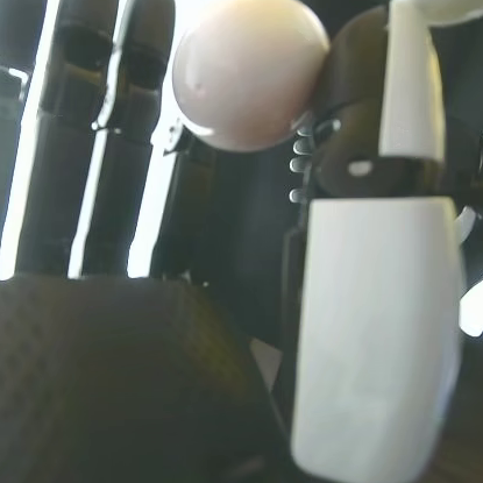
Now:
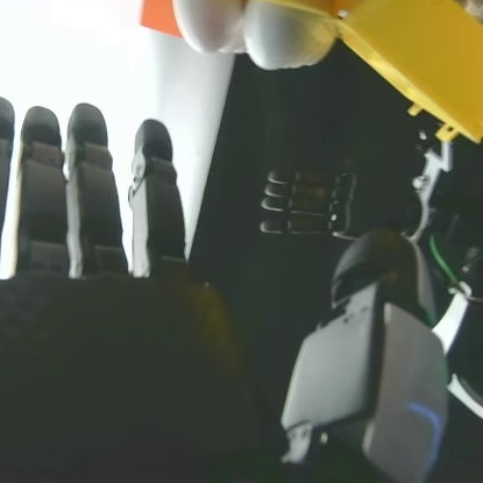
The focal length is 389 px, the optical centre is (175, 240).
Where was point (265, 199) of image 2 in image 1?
[294, 159]
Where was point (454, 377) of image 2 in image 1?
out of view
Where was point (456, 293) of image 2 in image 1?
out of view
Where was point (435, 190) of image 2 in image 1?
out of view
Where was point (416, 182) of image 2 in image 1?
out of view
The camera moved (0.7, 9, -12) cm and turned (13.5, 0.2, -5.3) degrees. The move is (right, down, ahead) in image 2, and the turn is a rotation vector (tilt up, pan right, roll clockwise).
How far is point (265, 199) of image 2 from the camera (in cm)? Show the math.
Match in image 1: (294, 159)
Lens distortion: small
With the camera's turn undone = (294, 159) rotated by (-13.5, -0.2, 5.3) degrees = (293, 263)
Parallax in y = 263 - 199 = 64 px
Pixels from centre = 263 - 240 = 23 px
Depth = (focal length · move down - pixels from centre · move ahead) / parallax = (389 · 9 - 23 · (-12)) / 64 = (3501 - (-276)) / 64 = 3777 / 64 = 59.0 cm
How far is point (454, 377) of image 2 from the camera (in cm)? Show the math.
Match in image 1: out of view, so can't triangulate
Depth by eye ≈ 68.1 cm
